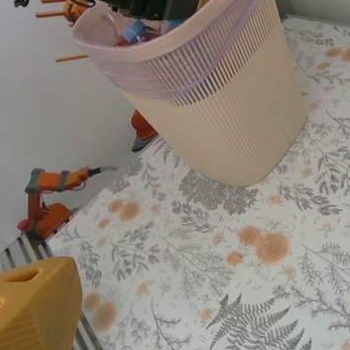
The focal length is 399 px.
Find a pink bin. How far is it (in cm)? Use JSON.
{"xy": [226, 92], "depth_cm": 49.5}
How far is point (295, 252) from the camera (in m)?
0.52
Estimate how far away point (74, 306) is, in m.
0.09
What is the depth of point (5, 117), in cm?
69.8
